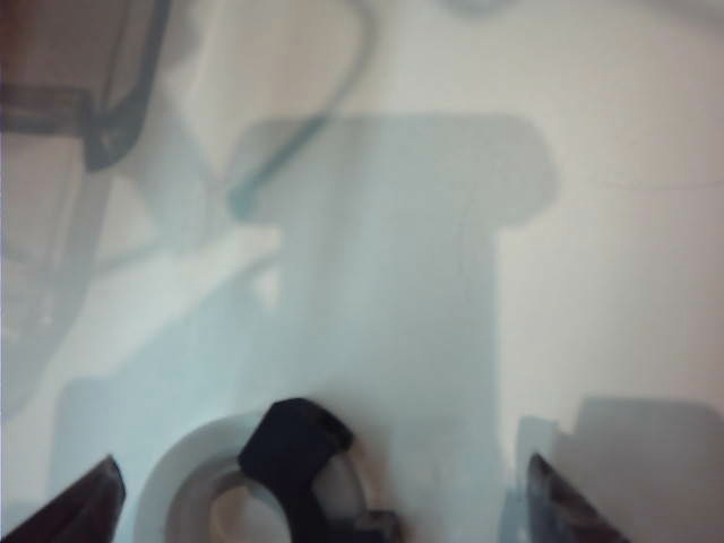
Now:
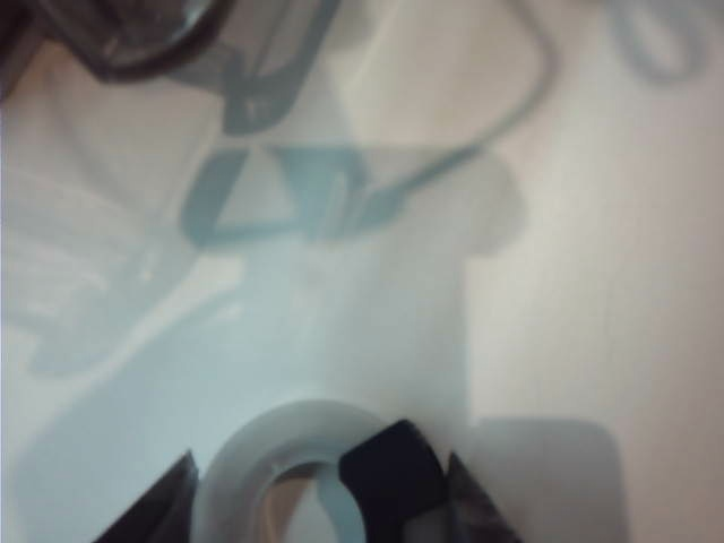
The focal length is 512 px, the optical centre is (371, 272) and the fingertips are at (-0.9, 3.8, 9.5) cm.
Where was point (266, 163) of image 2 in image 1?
[127, 190]
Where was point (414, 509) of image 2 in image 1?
[313, 471]
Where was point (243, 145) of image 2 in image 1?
[106, 177]
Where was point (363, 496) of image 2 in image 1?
[271, 481]
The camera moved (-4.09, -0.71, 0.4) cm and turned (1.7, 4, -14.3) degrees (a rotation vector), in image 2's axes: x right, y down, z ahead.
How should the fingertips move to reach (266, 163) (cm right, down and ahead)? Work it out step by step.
Match in image 1: (127, 190)
Lens distortion: small
Corrected for the turn = (127, 190) rotated by (-1.7, -4, 14.3) degrees = (111, 139)
Parallax in x = 111 - 266 = -155 px
Pixels from centre = 111 - 371 = -260 px
Depth = (focal length * move right - pixels from centre * move ahead) / parallax = (512 * (-4.09) - (-260) * 0.4) / (-155) = (-2094.08 - (-104)) / (-155) = -1990.08 / (-155) = 12.8 cm
Right of the camera = (x - centre x) * depth / focal length = (266 - 371) * 12.8 / 512 = -2.6 cm
Down from the camera = (y - centre y) * depth / focal length = (163 - 272) * 12.8 / 512 = -2.7 cm
From the fingertips = (right, down, depth) - fingertips = (-2.6, -2.7, 12.8) - (-0.9, 3.8, 9.5) = (-1.7, -6.5, 3.3) cm
Between the fingers? no
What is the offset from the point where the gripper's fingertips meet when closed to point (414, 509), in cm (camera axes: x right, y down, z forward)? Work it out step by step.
Match in image 1: (313, 471)
Lens distortion: small
Corrected for the turn = (313, 471) rotated by (-1.7, -4, 14.3) degrees = (225, 466)
Parallax in x = 225 - 414 = -189 px
Pixels from centre = 225 - 371 = -146 px
Depth = (focal length * move right - pixels from centre * move ahead) / parallax = (512 * (-4.09) - (-146) * 0.4) / (-189) = (-2094.08 - (-58.4)) / (-189) = -2035.68 / (-189) = 10.8 cm
Right of the camera = (x - centre x) * depth / focal length = (414 - 371) * 10.8 / 512 = 0.9 cm
Down from the camera = (y - centre y) * depth / focal length = (509 - 272) * 10.8 / 512 = 5.0 cm
From the fingertips = (right, down, depth) - fingertips = (0.9, 5.0, 10.8) - (-0.9, 3.8, 9.5) = (1.8, 1.2, 1.3) cm
Between the fingers? maybe
